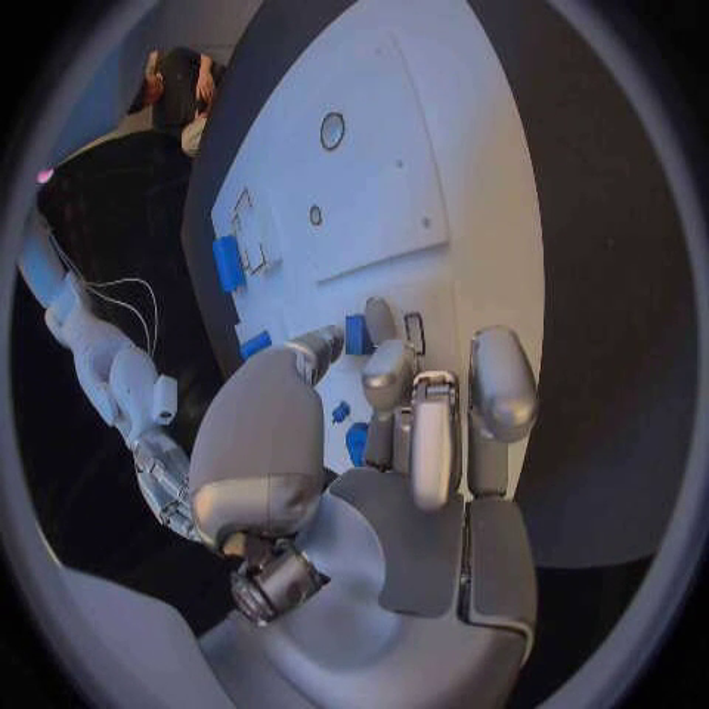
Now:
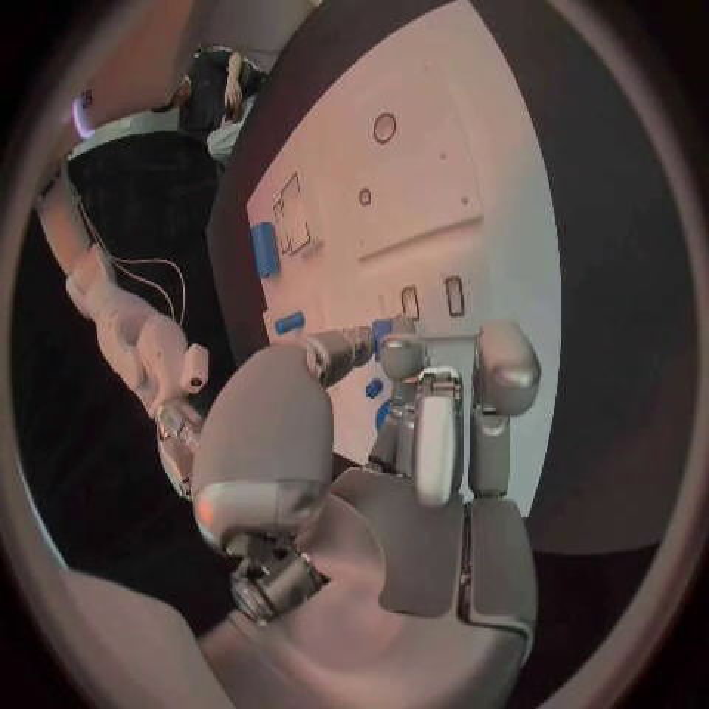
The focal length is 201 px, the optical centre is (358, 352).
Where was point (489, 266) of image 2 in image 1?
[456, 300]
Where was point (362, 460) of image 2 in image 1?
[340, 469]
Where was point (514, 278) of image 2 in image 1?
[486, 314]
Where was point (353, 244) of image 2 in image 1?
[309, 266]
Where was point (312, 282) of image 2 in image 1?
[275, 301]
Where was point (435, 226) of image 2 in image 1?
[391, 252]
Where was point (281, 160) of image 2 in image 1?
[236, 168]
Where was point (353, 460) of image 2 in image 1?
[336, 471]
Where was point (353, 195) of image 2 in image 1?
[304, 212]
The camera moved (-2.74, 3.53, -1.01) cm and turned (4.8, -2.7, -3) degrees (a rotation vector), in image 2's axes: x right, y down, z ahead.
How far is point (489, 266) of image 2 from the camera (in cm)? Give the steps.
Match in image 1: (456, 300)
Lens distortion: too large to triangulate
Depth by eye ≈ 11.7 cm
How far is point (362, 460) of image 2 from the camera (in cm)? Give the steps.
Match in image 1: (340, 469)
Lens distortion: too large to triangulate
Depth by eye ≈ 28.0 cm
